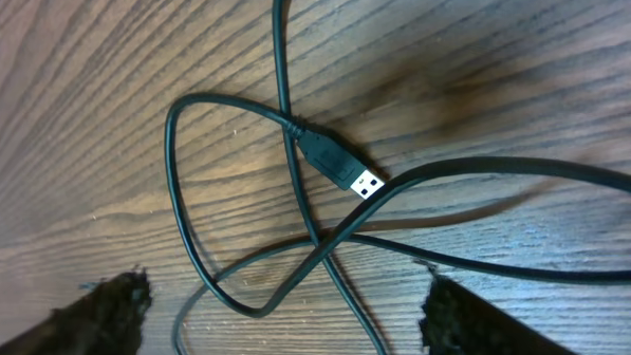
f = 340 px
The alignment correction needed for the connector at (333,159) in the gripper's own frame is 1.8 cm to the right and 1.6 cm up.
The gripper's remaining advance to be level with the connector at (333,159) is 5.7 cm.
